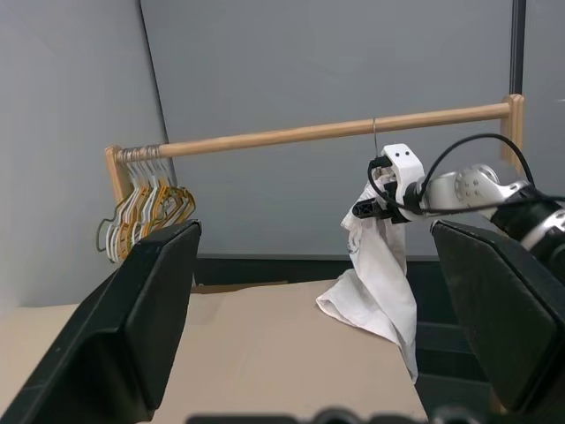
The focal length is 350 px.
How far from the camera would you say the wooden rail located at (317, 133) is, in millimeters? approximately 628 mm
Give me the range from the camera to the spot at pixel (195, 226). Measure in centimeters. approximately 10.0 cm
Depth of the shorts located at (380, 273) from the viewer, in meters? approximately 0.561 m
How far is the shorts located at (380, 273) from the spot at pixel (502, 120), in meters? approximately 0.336 m
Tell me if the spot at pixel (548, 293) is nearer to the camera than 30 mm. no
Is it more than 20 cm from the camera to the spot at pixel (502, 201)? yes
